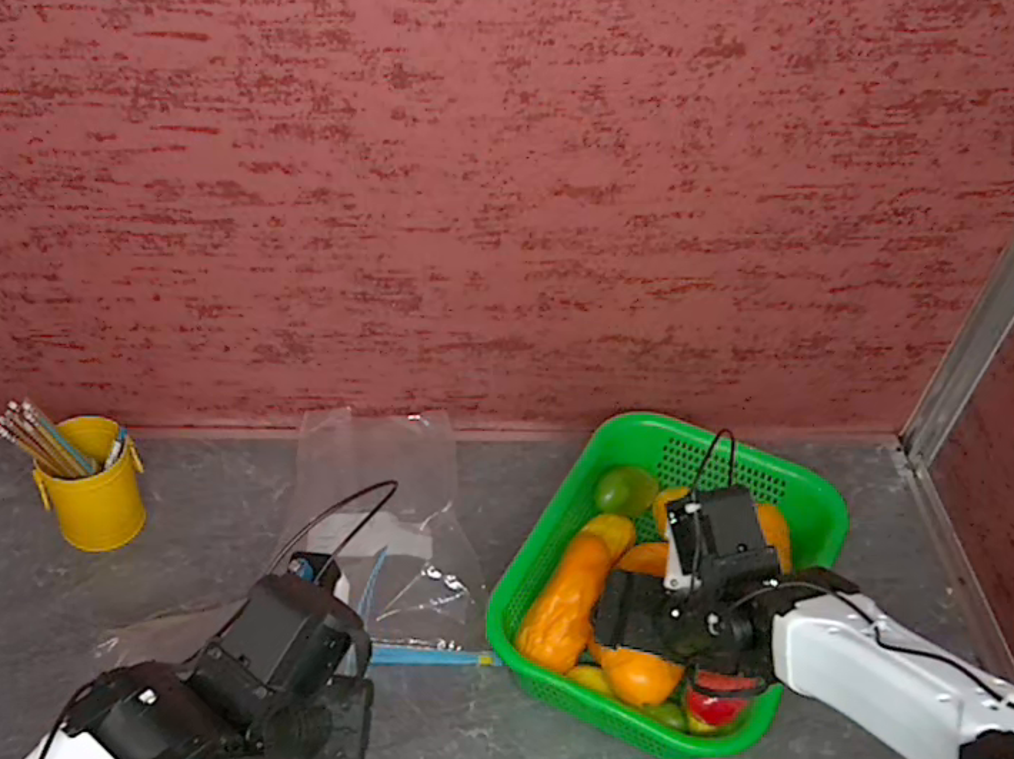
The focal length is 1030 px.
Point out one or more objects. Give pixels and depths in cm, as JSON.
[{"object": "sticks in yellow cup", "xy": [19, 421], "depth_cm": 99.8}]
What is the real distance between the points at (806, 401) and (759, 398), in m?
0.06
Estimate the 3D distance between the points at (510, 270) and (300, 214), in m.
0.22
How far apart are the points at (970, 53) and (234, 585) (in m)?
0.84
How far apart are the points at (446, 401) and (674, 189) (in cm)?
35.3
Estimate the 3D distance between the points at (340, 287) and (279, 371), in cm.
13.7
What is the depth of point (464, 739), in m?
0.98
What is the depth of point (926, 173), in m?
1.00
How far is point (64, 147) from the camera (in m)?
0.98
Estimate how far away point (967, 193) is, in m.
1.01
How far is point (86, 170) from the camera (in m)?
0.99
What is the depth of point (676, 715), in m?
0.94
